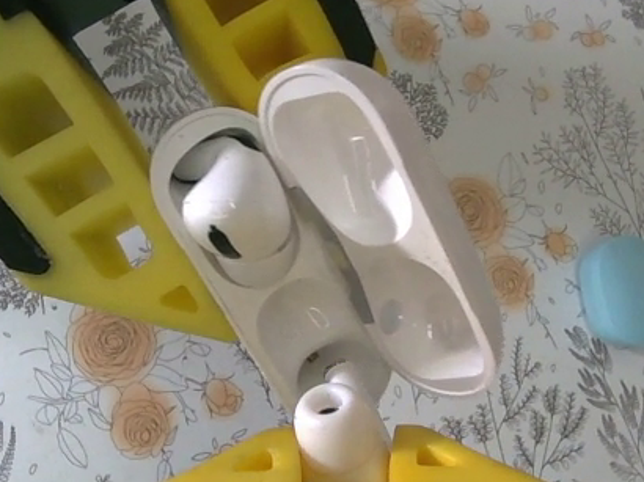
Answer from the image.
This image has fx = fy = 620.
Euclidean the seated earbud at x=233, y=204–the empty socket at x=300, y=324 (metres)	0.03
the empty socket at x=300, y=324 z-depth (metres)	0.10
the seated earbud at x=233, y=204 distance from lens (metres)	0.09
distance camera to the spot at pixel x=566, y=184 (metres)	0.35
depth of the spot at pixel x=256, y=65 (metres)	0.10
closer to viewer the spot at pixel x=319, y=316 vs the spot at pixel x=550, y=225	spot at pixel x=319, y=316
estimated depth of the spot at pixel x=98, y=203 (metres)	0.10
